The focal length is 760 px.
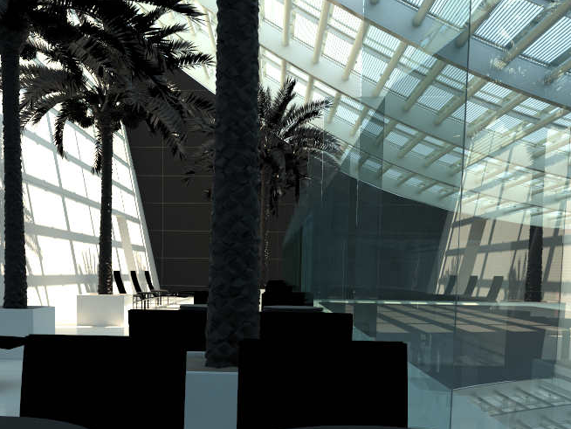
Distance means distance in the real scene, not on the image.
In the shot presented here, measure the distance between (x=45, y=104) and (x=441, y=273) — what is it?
11662 millimetres

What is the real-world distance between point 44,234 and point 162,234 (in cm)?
1671

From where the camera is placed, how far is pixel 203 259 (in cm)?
3468

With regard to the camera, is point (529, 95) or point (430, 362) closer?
point (529, 95)

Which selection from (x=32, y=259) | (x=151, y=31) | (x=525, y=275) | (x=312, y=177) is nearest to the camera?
(x=525, y=275)

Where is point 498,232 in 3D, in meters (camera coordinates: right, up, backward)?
(0.87, -0.08, -3.23)

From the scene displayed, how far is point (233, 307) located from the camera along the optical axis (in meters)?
4.27

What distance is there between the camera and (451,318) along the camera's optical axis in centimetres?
385

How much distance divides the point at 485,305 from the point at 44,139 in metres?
18.6

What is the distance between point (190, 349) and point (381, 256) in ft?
7.14

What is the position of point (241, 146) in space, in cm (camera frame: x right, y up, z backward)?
(-25, 37, -438)

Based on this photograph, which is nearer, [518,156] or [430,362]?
[518,156]

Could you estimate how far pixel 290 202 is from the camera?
34934mm

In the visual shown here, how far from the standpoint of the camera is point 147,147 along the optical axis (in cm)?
3505

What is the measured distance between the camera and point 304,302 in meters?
10.4

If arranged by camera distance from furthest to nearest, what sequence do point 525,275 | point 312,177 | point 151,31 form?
point 151,31 → point 312,177 → point 525,275

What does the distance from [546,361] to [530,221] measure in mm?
536

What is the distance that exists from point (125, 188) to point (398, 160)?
92.7ft

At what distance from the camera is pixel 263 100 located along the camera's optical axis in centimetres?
2246

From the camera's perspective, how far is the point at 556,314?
2.52 metres

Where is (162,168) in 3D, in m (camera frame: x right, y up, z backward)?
(-5.55, 2.06, -34.97)

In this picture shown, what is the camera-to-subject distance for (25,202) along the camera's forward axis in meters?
17.2

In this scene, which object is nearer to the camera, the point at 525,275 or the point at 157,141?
the point at 525,275
